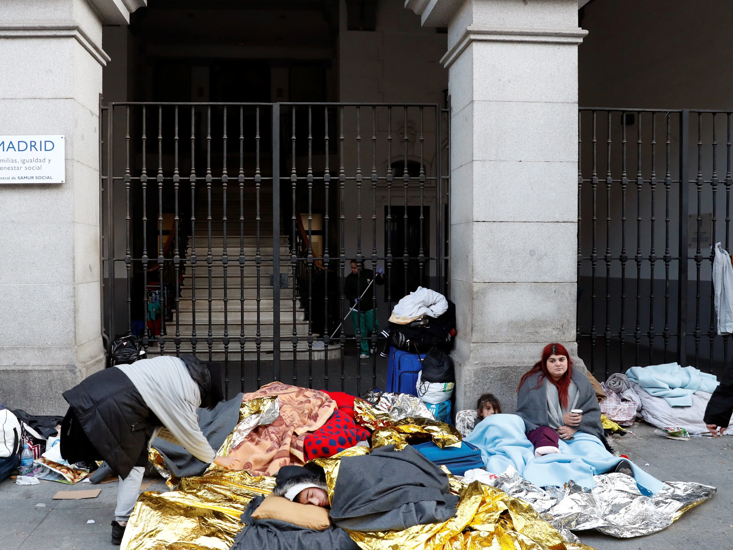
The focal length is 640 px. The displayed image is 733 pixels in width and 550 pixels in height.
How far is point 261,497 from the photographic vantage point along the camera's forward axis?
385cm

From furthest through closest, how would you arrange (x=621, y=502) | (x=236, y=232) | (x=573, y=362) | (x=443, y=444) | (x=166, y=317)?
(x=236, y=232)
(x=166, y=317)
(x=573, y=362)
(x=443, y=444)
(x=621, y=502)

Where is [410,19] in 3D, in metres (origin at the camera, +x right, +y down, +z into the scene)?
(0.96, -5.63, 14.22)

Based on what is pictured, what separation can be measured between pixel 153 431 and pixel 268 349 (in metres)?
6.61

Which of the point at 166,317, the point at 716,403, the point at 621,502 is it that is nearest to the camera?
the point at 716,403

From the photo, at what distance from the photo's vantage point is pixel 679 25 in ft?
36.2

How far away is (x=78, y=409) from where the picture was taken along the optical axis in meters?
3.55

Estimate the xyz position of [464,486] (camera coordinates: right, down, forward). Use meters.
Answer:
(0.62, 1.33, 4.08)

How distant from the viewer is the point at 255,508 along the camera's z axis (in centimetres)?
372

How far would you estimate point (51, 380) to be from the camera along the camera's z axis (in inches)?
220

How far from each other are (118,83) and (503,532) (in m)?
13.1

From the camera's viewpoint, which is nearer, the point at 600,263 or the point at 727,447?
the point at 727,447

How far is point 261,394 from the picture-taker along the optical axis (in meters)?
5.63

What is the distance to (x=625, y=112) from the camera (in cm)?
661

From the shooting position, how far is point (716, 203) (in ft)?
32.3

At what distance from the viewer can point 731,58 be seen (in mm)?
9664

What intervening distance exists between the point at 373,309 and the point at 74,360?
11.9 ft

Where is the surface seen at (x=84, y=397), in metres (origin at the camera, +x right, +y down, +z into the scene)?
(-1.59, 0.69, 3.56)

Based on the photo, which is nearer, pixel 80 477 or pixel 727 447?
pixel 80 477

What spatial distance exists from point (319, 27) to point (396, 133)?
4229 millimetres

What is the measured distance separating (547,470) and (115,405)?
296 centimetres

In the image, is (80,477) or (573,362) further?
(573,362)

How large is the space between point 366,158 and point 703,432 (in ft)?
31.9
